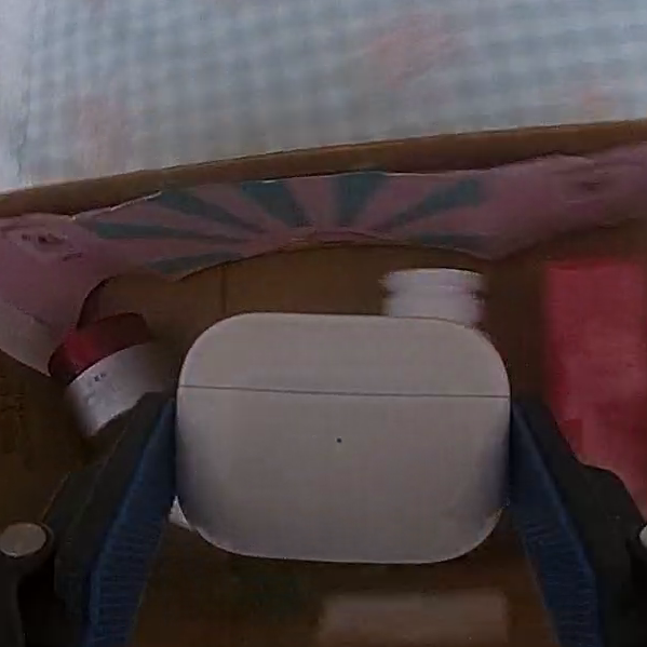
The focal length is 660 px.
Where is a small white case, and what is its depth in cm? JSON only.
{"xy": [325, 436], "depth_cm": 9.7}
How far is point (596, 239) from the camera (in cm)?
24.3
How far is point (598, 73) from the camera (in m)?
0.26
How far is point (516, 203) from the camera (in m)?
0.21
